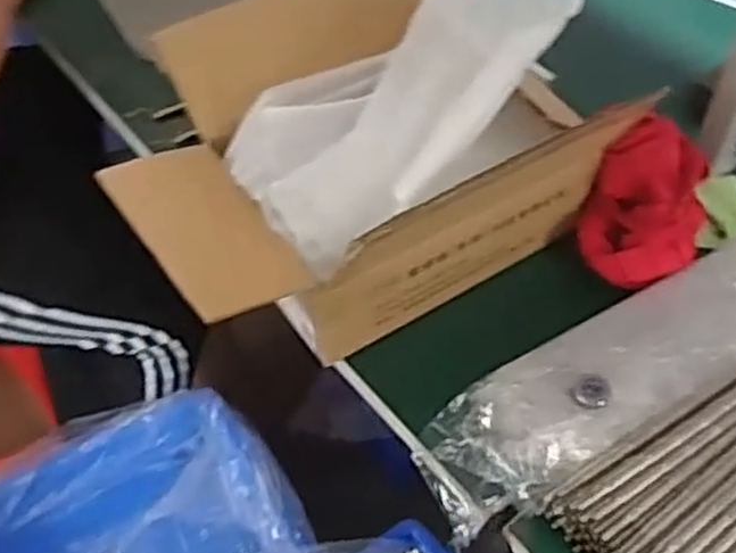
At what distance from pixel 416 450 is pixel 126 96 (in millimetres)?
626

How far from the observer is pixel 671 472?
614 mm

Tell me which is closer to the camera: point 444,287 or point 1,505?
point 444,287

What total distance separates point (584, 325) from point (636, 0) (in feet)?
1.611

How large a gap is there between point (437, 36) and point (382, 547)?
0.535 m

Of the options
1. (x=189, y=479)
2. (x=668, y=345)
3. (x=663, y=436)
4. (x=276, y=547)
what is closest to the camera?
(x=663, y=436)

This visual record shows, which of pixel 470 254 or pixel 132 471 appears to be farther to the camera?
pixel 132 471

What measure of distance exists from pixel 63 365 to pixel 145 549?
0.265 metres

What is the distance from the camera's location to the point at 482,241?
2.386 feet

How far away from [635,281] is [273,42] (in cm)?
37.8

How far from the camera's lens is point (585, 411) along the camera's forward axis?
66.6 centimetres

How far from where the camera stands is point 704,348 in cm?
70.6

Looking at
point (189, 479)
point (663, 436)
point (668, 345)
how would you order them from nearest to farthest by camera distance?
1. point (663, 436)
2. point (668, 345)
3. point (189, 479)

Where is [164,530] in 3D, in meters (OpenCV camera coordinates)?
(-0.255, 0.319, 1.083)

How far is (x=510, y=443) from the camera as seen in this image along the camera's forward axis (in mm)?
660

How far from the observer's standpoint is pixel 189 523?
3.593ft

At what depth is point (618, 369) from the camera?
71.1 cm

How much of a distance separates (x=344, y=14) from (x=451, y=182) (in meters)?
0.245

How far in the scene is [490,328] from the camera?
2.447 feet

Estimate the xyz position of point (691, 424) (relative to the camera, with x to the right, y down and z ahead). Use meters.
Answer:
(0.241, 0.111, 0.638)

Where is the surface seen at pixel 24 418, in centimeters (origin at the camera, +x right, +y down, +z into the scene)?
(-58.6, 24.2, 148.5)

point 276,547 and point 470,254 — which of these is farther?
point 276,547

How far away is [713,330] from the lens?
0.713 meters
